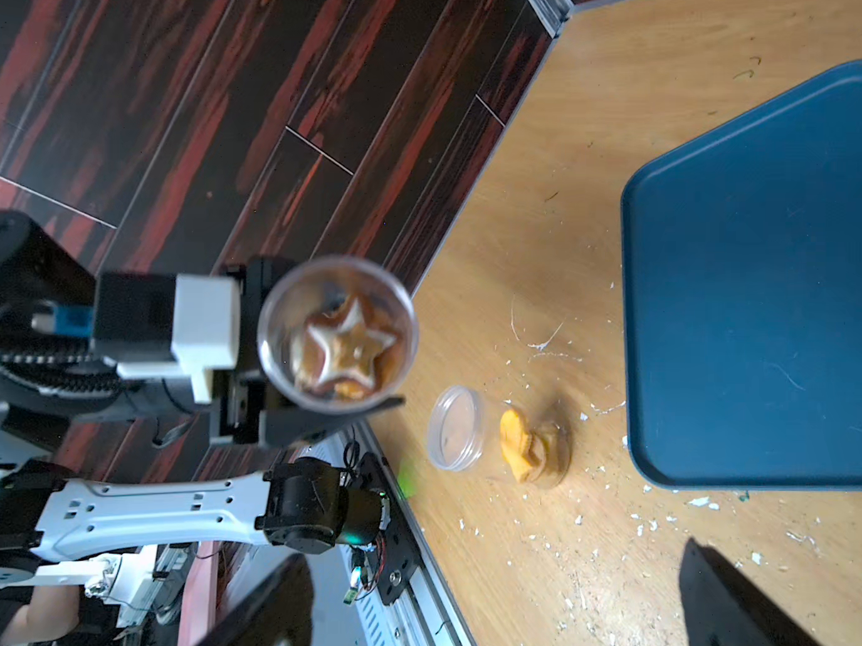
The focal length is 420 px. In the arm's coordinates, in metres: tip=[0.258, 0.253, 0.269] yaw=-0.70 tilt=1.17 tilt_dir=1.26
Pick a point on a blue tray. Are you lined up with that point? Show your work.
Blue tray: pixel (820, 359)
Going straight down, the gripper lands at: (776, 602)
Offset right in the picture ~ 0.069 m
Offset up in the picture ~ 0.132 m
Picture right, in the arm's axes = (cos(yaw), sin(yaw)) = (cos(-0.70), sin(-0.70)) = (0.765, -0.644)
Picture up, in the arm's axes = (-sin(yaw), cos(yaw)) = (0.644, 0.765)
Move = offset right * picture right + offset up * picture up = 0.069 * (0.765, -0.644) + 0.132 * (0.644, 0.765) = (0.138, 0.057) m
Target = tip + move = (0.258, 0.253) + (0.138, 0.057) = (0.396, 0.310) m
Distance to move = sqrt(0.138**2 + 0.057**2) = 0.149 m
Lined up (within 0.02 m)? 0.149 >= 0.02, so no
